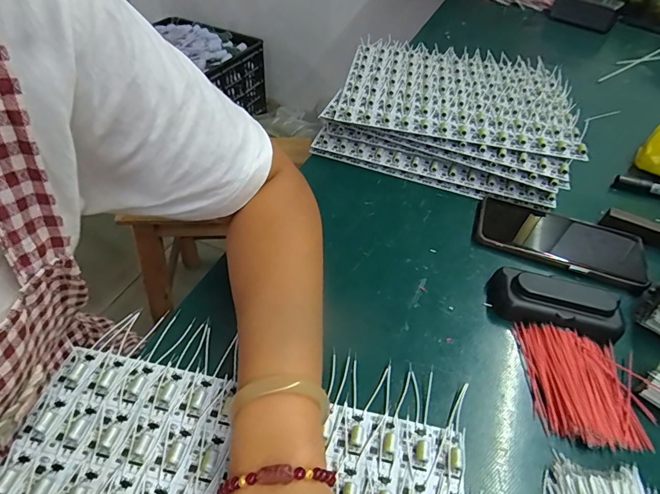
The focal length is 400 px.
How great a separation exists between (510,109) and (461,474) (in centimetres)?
43.3

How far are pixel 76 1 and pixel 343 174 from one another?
1.068 feet

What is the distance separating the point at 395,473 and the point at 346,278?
0.164 metres

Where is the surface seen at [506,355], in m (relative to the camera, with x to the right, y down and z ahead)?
(0.146, 0.090, 0.331)

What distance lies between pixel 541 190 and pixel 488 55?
29.9 cm

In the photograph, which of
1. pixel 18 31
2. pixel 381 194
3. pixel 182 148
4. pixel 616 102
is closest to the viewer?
pixel 18 31

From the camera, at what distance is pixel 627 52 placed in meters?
0.747

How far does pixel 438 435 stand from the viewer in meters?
0.283

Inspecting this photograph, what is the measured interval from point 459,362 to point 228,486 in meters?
0.198

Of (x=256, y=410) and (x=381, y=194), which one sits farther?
(x=381, y=194)

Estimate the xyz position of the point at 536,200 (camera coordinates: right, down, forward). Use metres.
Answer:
(0.236, -0.053, 0.456)

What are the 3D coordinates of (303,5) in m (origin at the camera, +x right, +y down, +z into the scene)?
(-0.093, -0.837, 1.384)

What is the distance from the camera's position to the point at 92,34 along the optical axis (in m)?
0.192

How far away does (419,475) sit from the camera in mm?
264

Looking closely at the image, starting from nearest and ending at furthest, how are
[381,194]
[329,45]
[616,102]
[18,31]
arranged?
[18,31], [381,194], [616,102], [329,45]

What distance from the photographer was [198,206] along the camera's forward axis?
28.8 centimetres

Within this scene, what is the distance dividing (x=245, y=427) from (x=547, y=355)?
0.247 metres

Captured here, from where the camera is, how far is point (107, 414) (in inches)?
10.75

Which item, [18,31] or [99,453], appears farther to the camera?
[99,453]

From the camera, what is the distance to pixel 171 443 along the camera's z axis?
0.869 ft

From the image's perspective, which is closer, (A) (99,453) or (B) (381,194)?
(A) (99,453)

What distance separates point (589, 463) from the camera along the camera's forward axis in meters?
0.276

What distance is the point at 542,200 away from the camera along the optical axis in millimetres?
453
